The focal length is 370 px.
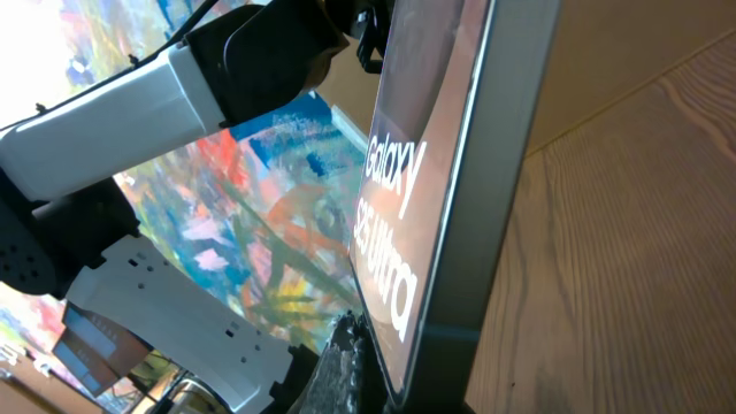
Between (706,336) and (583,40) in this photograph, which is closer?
(706,336)

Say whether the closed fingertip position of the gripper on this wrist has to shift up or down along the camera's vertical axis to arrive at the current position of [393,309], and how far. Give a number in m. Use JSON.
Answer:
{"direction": "up", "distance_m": 0.018}

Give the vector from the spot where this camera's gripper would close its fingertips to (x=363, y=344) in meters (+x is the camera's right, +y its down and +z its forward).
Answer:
(0.000, -0.006, -0.017)

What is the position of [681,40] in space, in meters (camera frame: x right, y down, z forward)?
(0.473, -0.245, 0.552)

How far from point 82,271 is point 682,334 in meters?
0.475

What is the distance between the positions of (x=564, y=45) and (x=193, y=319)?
663mm

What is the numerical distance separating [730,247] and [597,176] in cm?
21.8

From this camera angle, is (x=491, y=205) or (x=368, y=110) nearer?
(x=491, y=205)

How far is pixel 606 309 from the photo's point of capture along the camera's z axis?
1.154 ft

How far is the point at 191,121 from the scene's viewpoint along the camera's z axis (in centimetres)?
23.1

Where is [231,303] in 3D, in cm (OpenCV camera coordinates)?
(-49.0, 36.0, 137.1)

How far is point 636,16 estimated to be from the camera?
1.826 feet

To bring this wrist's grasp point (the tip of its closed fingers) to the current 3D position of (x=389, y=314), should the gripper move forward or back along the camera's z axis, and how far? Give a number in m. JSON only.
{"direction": "back", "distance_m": 0.034}

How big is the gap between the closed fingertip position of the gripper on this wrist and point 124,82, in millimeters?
227

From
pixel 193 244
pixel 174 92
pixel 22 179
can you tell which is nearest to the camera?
pixel 174 92

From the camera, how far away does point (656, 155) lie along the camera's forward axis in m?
0.456

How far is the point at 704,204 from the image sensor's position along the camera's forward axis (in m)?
0.357

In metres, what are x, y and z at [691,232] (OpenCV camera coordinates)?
(0.305, 0.026, 0.345)

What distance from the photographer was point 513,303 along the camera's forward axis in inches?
17.95

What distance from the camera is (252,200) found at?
1.064m

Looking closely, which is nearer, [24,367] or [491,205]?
[491,205]

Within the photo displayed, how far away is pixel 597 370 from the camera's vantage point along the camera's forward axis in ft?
1.034

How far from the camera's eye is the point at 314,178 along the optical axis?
3.130ft

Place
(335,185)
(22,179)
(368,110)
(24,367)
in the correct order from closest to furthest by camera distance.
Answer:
(22,179), (368,110), (335,185), (24,367)

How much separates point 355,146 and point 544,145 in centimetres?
39.7

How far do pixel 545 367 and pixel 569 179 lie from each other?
0.311m

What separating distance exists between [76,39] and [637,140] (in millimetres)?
1266
